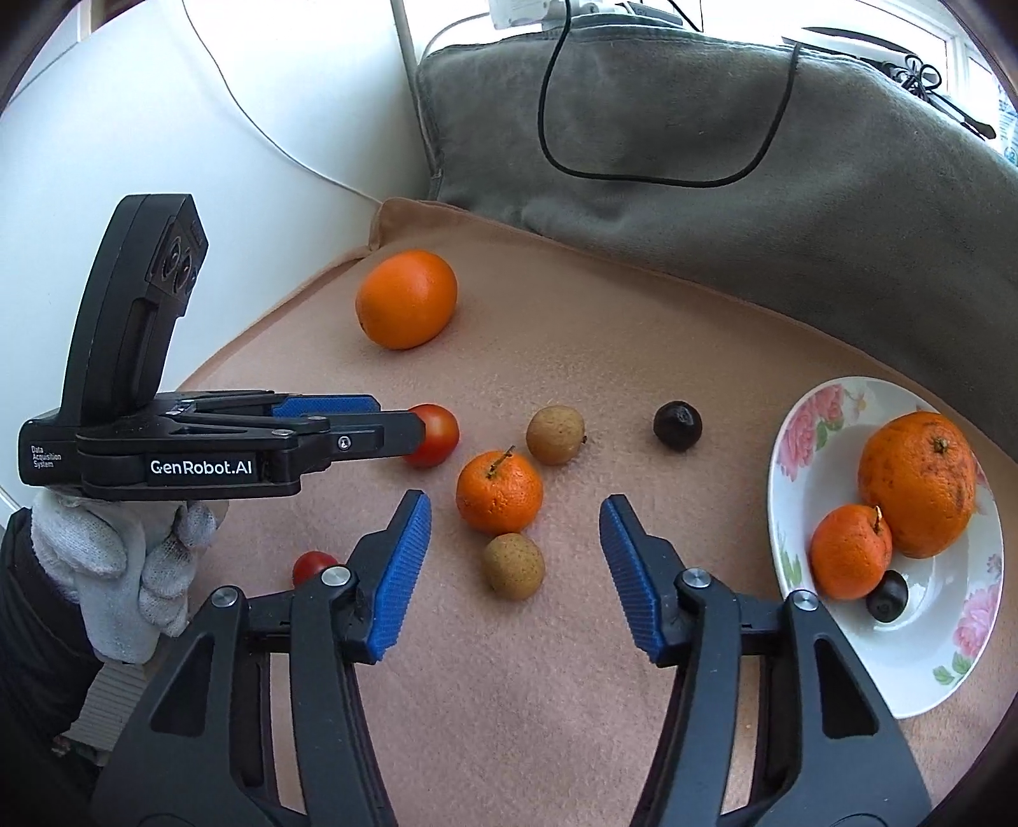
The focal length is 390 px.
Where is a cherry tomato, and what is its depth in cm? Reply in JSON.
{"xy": [439, 423], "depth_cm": 19.2}
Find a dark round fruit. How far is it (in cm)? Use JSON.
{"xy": [676, 420], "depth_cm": 17.2}
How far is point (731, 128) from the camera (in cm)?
16.0
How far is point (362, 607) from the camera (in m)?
0.068
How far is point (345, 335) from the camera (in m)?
0.288
